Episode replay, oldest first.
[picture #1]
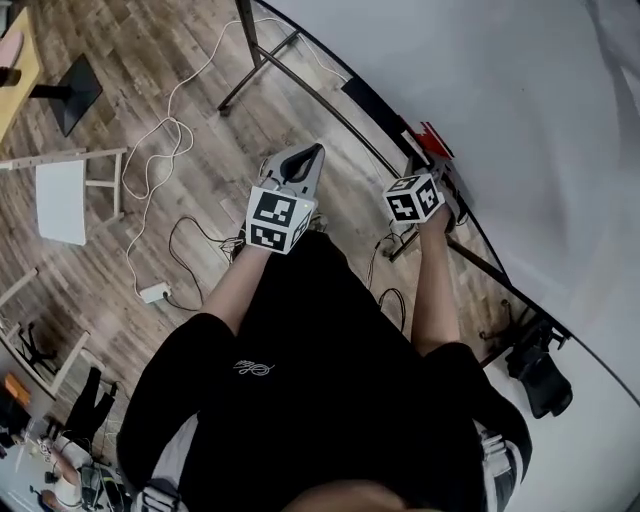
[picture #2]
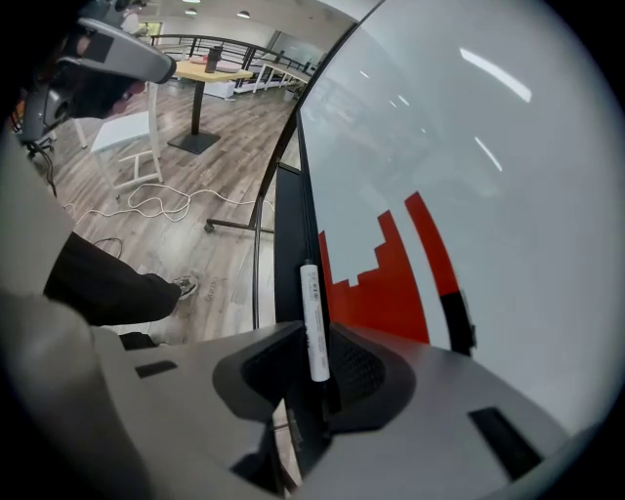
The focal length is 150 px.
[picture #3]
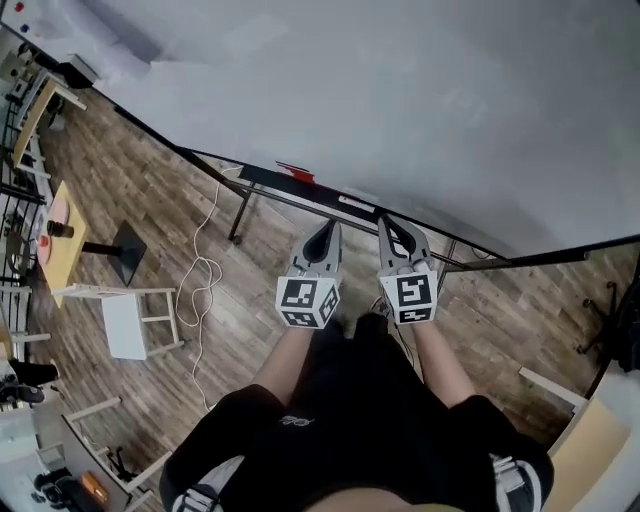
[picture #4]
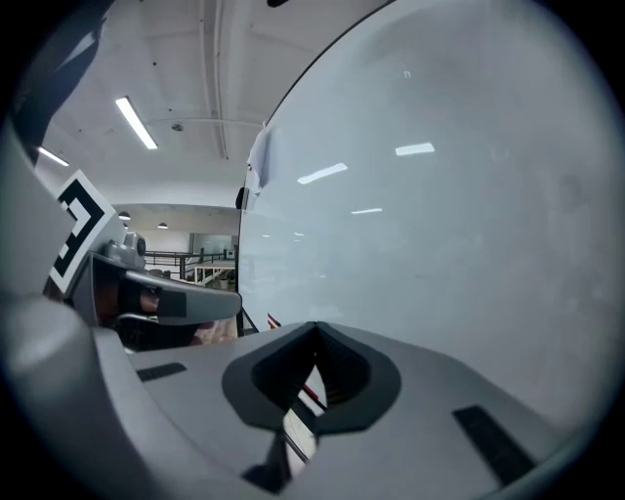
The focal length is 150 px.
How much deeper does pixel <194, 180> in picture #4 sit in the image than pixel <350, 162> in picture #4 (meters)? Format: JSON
{"answer_m": 2.513}
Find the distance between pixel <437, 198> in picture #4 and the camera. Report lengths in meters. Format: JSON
{"answer_m": 0.101}
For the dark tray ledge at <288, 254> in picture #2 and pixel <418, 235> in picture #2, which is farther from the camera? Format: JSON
{"answer": "dark tray ledge at <288, 254> in picture #2"}
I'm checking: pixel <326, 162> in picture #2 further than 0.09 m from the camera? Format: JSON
{"answer": true}
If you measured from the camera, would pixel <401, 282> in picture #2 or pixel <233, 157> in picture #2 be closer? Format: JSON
{"answer": "pixel <401, 282> in picture #2"}
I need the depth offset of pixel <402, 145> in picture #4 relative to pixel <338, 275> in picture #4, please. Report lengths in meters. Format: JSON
{"answer_m": -0.070}
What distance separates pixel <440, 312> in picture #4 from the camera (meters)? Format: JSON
{"answer_m": 0.096}
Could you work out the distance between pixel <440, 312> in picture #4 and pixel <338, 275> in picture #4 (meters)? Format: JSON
{"answer_m": 0.122}
